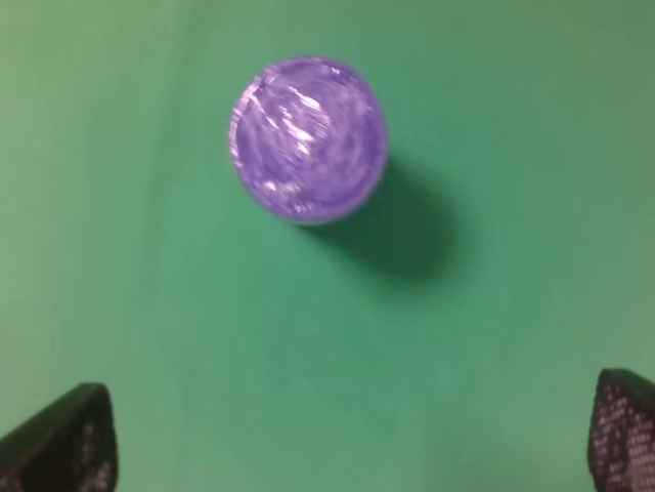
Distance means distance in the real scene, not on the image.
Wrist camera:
The straight-line distance between the spot at (97, 121) and the spot at (30, 207) is 6.2 centimetres.
The straight-line distance between the spot at (530, 219) and the purple lid at (308, 138) is 17.8 centimetres.
The straight-line distance between the spot at (418, 157) and the spot at (58, 302) is 22.3 centimetres.
The straight-line distance between the spot at (139, 374) and the spot at (149, 57) is 18.1 centimetres.
Ranking the purple lid at (308, 138) and the spot at (139, 374) by depth, the farther comes out as the spot at (139, 374).
Judging by eye, the spot at (58, 302) is 35.9 centimetres from the camera.
From the viewpoint of this photo, the spot at (418, 157) is 36.4 centimetres away.
